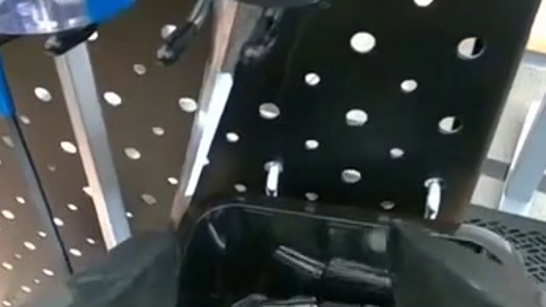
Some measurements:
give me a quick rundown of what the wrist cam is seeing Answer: A black perforated panel fills most of the view, with metal hooks poking through it near a black bin at the bottom. The bin holds some dark, roughly cylindrical pieces, and the dark gripper fingers are at the bottom edge. Metal bars and a bit of blue show on the left.
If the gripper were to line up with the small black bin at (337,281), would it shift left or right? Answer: right
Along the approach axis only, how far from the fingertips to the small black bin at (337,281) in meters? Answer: ~0.053m
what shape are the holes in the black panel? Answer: They're round.
